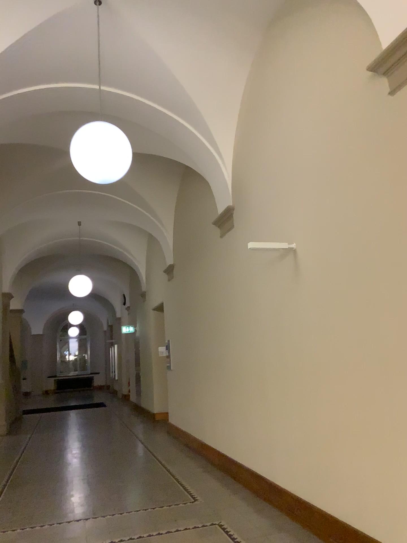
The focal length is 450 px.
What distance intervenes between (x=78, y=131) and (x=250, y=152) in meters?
2.09

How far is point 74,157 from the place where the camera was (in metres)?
3.56

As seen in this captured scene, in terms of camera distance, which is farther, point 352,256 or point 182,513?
point 182,513

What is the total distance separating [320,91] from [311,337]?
2.01 meters

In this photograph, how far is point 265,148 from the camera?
4637mm

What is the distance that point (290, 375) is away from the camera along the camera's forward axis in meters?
4.16

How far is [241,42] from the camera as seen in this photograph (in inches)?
185

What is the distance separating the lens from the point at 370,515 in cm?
302

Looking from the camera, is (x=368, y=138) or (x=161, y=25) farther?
(x=161, y=25)

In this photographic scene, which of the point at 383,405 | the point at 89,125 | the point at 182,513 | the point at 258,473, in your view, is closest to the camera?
the point at 383,405

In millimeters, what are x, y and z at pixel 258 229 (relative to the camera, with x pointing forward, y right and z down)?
(4797, 597, -389)

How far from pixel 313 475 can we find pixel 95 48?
446 centimetres

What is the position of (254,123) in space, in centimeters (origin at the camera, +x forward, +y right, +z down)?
(490, 56, -155)

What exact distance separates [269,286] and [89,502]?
285 centimetres

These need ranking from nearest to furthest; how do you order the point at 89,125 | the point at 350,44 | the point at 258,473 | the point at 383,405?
the point at 383,405 → the point at 350,44 → the point at 89,125 → the point at 258,473

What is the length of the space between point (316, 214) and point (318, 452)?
6.38 feet

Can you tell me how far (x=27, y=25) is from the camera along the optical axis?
4121mm

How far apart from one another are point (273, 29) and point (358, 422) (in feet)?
12.1

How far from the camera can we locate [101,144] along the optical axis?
351 cm

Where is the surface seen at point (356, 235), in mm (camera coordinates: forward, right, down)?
(3189, 1087, -214)

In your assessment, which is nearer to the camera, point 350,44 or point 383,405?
point 383,405

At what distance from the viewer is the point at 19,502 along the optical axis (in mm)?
4578

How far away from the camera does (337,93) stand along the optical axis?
3.38m
